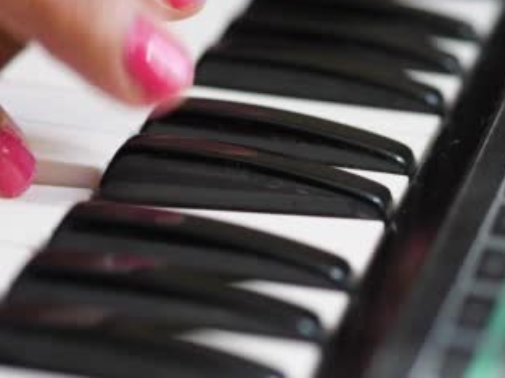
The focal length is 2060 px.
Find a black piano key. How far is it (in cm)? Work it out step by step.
Pixel: (160, 296)
Opposite edges: (24, 271), (320, 325)
Span in pixels = √((320 - 24)² + (325 - 271)²) = 301 px
Physical span ≈ 6.5 cm
Depth = focal length · physical span / span in pixels = 2060 · 6.5 / 301 = 44.5 cm
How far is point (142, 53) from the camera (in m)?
0.47
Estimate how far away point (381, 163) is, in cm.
51.4
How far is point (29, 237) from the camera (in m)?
0.47
